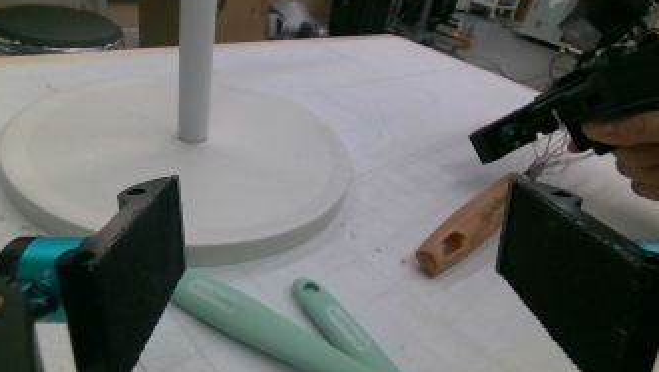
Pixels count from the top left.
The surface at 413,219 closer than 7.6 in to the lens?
nope
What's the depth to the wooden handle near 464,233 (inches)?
~9 in
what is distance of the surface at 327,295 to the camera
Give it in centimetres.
~19 cm
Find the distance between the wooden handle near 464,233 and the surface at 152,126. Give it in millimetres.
~203 mm
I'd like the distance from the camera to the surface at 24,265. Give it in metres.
~0.07 m
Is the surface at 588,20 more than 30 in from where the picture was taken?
nope
